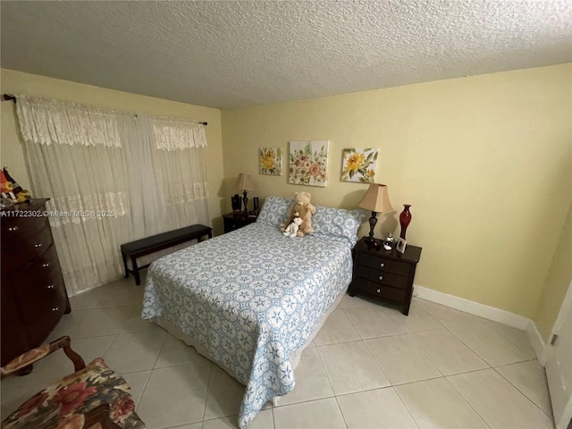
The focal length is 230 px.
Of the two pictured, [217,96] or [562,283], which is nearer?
[562,283]

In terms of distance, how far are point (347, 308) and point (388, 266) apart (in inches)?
23.5

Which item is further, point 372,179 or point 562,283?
point 372,179

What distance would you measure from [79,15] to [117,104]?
162cm

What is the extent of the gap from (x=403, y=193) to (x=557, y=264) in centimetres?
123

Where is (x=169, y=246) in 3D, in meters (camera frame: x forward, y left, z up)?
(2.87, 1.48, -0.40)

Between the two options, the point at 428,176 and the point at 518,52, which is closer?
the point at 518,52

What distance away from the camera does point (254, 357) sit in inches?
48.9

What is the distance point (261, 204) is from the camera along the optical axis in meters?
3.51

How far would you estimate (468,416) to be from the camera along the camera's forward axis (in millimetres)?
1356

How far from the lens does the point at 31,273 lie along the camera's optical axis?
1.63 metres

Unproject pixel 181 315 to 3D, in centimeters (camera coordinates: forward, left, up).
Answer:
(171, 79, -77)

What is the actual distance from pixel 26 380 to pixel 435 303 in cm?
344

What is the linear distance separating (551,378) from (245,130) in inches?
151

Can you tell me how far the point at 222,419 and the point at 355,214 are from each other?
80.7 inches

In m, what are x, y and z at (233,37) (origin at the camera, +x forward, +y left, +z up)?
(1.30, 0.30, 1.02)

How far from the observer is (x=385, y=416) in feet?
4.46

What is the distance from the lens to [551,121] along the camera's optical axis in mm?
1697

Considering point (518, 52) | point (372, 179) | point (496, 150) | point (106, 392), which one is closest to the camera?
point (106, 392)

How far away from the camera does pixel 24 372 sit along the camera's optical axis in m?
1.55

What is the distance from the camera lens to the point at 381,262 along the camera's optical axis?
2219 millimetres

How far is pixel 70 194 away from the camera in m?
2.24

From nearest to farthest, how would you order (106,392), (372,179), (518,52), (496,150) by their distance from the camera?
(106,392), (518,52), (496,150), (372,179)
